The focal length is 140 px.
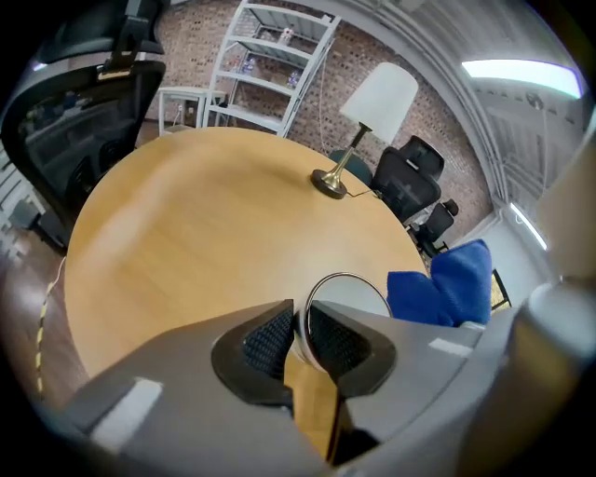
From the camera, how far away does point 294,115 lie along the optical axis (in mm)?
1585

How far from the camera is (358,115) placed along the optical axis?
0.842 ft

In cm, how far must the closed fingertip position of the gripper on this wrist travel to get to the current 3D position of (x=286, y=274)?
9.1

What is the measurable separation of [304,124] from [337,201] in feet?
6.44

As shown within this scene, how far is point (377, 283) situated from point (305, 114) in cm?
222.4

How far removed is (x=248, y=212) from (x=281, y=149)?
1.294 ft

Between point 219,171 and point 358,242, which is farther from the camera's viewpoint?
point 358,242

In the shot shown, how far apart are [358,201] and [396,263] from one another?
0.822 feet

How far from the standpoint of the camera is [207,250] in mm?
165

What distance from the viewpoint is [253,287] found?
0.542 feet

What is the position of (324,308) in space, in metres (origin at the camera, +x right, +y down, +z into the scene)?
(0.016, 0.048, 0.084)

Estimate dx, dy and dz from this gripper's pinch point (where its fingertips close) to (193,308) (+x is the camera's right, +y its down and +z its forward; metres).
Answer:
(-0.123, 0.027, 0.009)

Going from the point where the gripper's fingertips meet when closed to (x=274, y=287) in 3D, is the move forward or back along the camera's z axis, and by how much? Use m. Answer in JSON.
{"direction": "forward", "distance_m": 0.067}

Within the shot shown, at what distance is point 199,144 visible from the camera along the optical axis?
30.2 centimetres

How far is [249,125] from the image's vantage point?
5.665 ft

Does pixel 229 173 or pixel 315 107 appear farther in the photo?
pixel 315 107

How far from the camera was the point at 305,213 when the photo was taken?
0.995 ft

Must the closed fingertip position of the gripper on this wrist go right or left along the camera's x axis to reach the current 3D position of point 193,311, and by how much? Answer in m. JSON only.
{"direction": "left", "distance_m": 0.122}

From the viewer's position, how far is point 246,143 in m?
0.41

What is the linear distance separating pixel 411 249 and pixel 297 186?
0.49m

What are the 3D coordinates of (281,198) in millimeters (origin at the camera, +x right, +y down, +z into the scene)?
(-40, -78, 299)

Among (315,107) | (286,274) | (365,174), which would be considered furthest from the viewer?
(315,107)

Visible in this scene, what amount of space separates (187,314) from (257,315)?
10.8 cm

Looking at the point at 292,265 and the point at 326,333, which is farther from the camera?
the point at 292,265

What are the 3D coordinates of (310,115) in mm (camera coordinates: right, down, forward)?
(148, -1666, 1606)

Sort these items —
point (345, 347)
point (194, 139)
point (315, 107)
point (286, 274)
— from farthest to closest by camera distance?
point (315, 107)
point (194, 139)
point (286, 274)
point (345, 347)

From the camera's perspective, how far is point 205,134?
350 millimetres
